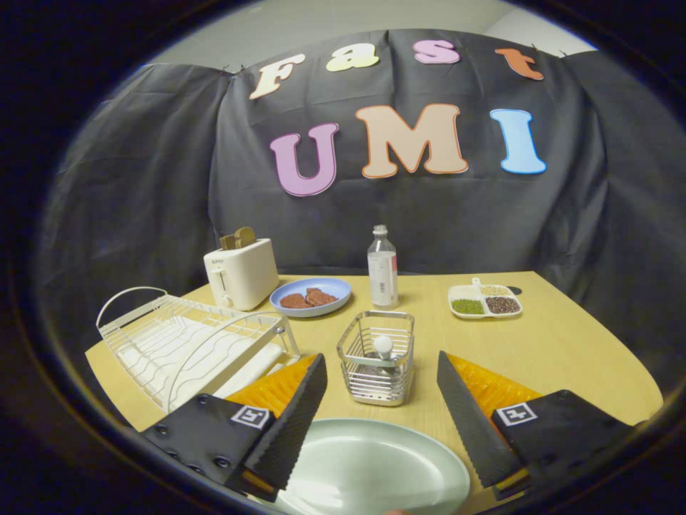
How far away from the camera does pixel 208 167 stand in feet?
3.166

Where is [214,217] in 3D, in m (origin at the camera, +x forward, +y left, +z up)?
(1.027, 0.652, 0.231)

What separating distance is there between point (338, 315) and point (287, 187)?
2.022ft

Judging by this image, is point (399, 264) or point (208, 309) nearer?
point (208, 309)

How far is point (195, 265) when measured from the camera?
95.7 cm

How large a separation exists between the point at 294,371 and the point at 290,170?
879mm

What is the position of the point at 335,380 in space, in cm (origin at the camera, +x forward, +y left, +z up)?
(30.4, 1.9, -20.7)

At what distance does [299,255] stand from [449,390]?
847mm

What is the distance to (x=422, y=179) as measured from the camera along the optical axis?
693mm

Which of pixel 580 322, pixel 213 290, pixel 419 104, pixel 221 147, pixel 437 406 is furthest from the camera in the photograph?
pixel 221 147

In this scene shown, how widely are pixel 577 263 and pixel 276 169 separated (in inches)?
47.99

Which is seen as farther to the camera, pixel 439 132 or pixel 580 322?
pixel 439 132

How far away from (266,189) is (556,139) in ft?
3.809

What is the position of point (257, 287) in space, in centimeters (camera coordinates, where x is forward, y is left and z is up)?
(59.6, 23.2, -8.7)

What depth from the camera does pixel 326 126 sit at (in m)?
0.760

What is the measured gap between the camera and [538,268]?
59.3 centimetres

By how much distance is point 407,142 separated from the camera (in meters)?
0.682

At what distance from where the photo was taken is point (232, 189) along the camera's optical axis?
95.5 cm

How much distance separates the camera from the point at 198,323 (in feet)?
1.540

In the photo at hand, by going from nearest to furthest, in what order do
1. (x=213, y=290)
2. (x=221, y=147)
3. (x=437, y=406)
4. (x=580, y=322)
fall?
(x=437, y=406) < (x=580, y=322) < (x=213, y=290) < (x=221, y=147)

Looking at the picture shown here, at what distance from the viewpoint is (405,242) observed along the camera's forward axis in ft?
2.496

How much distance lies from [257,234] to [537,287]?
1.019m

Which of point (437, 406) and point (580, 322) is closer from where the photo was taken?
point (437, 406)
